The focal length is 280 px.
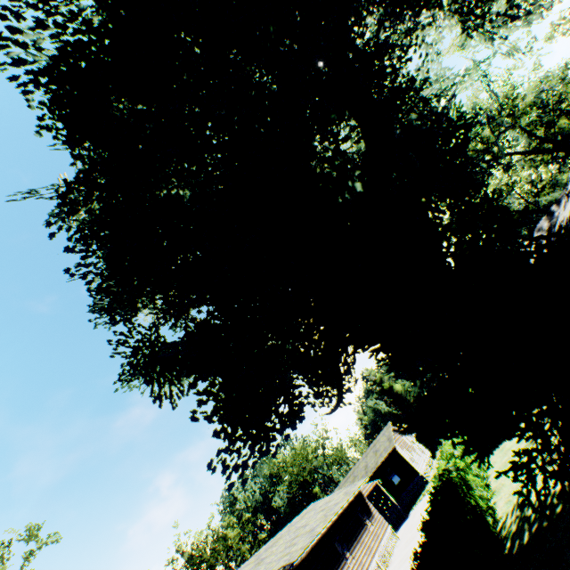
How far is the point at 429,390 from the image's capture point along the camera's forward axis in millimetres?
10102

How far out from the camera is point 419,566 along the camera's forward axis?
6734mm

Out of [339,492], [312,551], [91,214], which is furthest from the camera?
[339,492]

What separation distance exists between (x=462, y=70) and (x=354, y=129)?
13.1m

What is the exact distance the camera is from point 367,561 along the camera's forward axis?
64.2 feet

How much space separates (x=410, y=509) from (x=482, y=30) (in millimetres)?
37662

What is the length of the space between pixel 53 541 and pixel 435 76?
40.0 meters

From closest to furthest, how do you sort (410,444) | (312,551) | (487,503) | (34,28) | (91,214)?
(34,28)
(487,503)
(91,214)
(312,551)
(410,444)

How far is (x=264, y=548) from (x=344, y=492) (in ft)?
26.9

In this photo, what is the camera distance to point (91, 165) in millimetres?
11695

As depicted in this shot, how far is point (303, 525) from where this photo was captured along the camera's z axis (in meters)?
21.3

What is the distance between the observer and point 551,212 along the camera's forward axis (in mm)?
26344

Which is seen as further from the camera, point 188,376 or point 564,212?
point 564,212

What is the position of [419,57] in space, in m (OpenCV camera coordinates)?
(5.94, -10.02, 12.55)

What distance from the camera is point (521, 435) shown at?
812 centimetres

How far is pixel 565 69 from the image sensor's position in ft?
96.1

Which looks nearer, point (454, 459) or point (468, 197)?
point (454, 459)

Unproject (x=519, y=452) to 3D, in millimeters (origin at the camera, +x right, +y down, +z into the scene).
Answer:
(6417, 4591, 7793)

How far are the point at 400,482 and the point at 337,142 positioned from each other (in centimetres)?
3632

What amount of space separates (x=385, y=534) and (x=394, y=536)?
1528 millimetres

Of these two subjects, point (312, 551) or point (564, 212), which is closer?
point (564, 212)

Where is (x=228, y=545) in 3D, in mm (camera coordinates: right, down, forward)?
(-9872, 45475, 49750)

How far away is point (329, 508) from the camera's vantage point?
22016 mm
